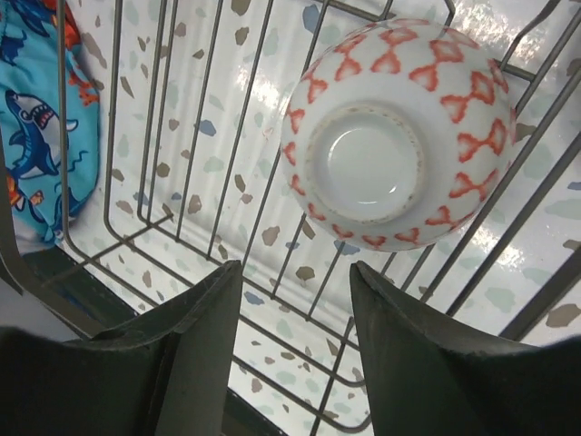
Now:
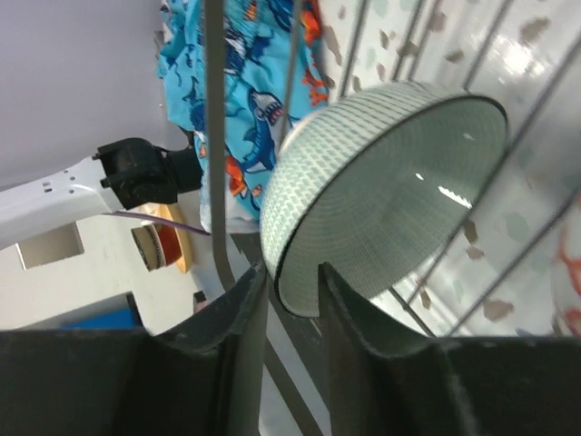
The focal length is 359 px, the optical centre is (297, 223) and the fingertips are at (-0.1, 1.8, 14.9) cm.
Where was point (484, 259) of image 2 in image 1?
[253, 200]
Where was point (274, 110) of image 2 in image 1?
[42, 113]
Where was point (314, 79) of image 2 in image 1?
[81, 81]
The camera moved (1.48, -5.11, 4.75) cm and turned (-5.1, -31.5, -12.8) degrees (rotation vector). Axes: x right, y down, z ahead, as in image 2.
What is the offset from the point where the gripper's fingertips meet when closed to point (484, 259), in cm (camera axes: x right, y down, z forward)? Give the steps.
In image 1: (253, 200)
Lens distortion: small
Without the rotation = (253, 200) rotated by (5.1, 31.5, 12.8) degrees = (471, 177)
Shift in y = 177 - 259 = -82 px
Pixels from centre = 177 - 223 = -46 px
Depth = (focal length · move down - pixels from centre · move ahead) / shift = (359 · (-5.11) - (-46) · 4.75) / (-82) = (-1834.49 - (-218.5)) / (-82) = -1615.99 / (-82) = 19.7 cm
Right of the camera = (x - centre x) · depth / focal length = (484 - 297) · 19.7 / 359 = 10.3 cm
Down from the camera = (y - centre y) · depth / focal length = (259 - 223) · 19.7 / 359 = 2.0 cm
Offset = (right, down, depth) - fingertips = (10.3, 2.0, 19.7) - (-0.1, 1.8, 14.9) = (10.4, 0.2, 4.8) cm
Would closing now pinch that exact spot? no
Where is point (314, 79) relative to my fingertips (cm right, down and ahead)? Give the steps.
In image 1: (81, 81)
Lens distortion: small
Without the rotation = (81, 81) rotated by (5.1, 31.5, 12.8) degrees = (330, 43)
Shift in y = 43 - 79 = -36 px
Pixels from centre = 43 - 223 = -180 px
Depth = (focal length · move down - pixels from centre · move ahead) / shift = (359 · (-5.11) - (-180) · 4.75) / (-36) = (-1834.49 - (-855)) / (-36) = -979.49 / (-36) = 27.2 cm
Right of the camera = (x - centre x) · depth / focal length = (314 - 297) · 27.2 / 359 = 1.3 cm
Down from the camera = (y - centre y) · depth / focal length = (79 - 223) · 27.2 / 359 = -10.9 cm
Offset = (right, down, depth) - fingertips = (1.3, -10.9, 27.2) - (-0.1, 1.8, 14.9) = (1.4, -12.7, 12.3) cm
Would closing now pinch that exact spot? no
